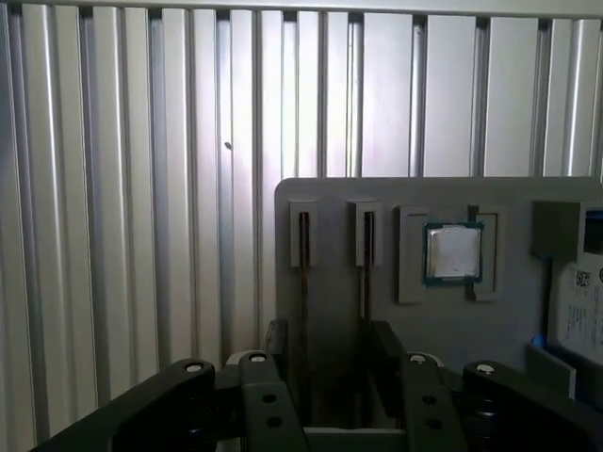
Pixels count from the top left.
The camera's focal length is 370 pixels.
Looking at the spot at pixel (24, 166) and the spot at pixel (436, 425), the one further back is the spot at pixel (24, 166).
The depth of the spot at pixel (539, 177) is 229mm.
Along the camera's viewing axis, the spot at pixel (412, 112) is 228mm out.
